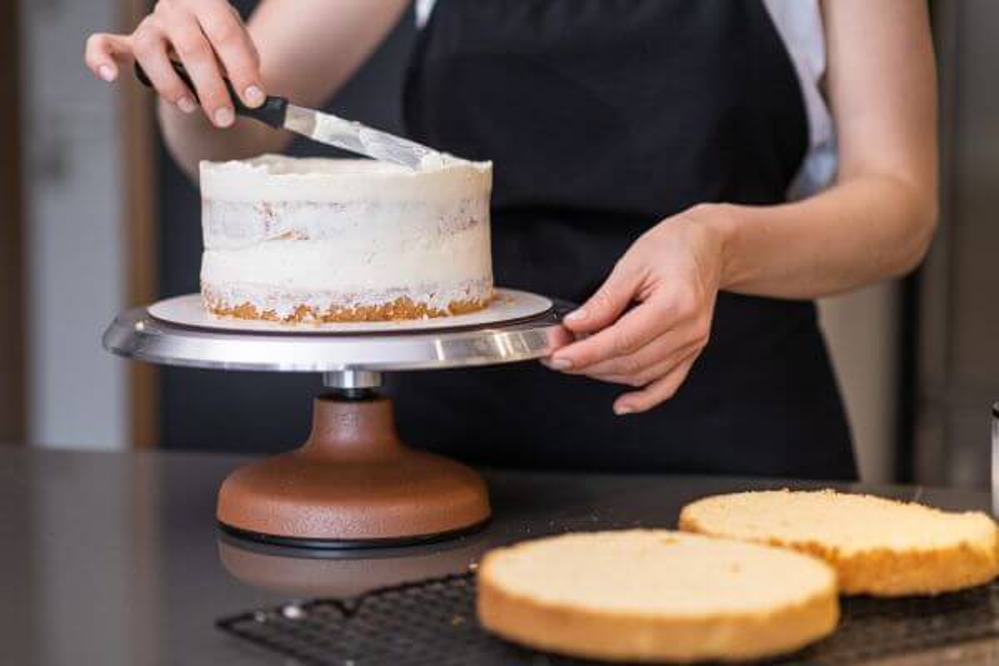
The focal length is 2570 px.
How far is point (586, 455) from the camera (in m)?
1.948
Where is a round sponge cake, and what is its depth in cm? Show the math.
Location: (655, 596)
Edge pixels: (478, 590), (838, 606)
Apparent span = sqrt((838 - 478)^2 + (606 - 590)^2) = 360 px
Real span ≈ 18.9 cm
Distance = focal length * real span / apparent span = 2570 * 18.9 / 360 = 134.9 cm
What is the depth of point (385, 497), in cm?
161.8
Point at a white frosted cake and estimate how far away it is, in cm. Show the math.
Location: (345, 238)
Edge pixels: (205, 238), (488, 238)
Apparent span = 488 - 205 = 283 px
Real span ≈ 17.7 cm
Distance = focal length * real span / apparent span = 2570 * 17.7 / 283 = 160.7 cm
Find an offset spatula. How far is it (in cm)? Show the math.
Location: (318, 125)
Edge pixels: (135, 69), (438, 155)
Apparent span = sqrt((438 - 135)^2 + (155 - 69)^2) = 315 px
Real span ≈ 20.5 cm
Distance = focal length * real span / apparent span = 2570 * 20.5 / 315 = 167.3 cm
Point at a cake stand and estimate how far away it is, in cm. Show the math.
Location: (347, 417)
Edge pixels: (104, 343), (556, 347)
Apparent span = sqrt((556 - 104)^2 + (347 - 343)^2) = 452 px
Real span ≈ 28.4 cm
Distance = focal length * real span / apparent span = 2570 * 28.4 / 452 = 161.5 cm
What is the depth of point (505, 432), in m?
1.960
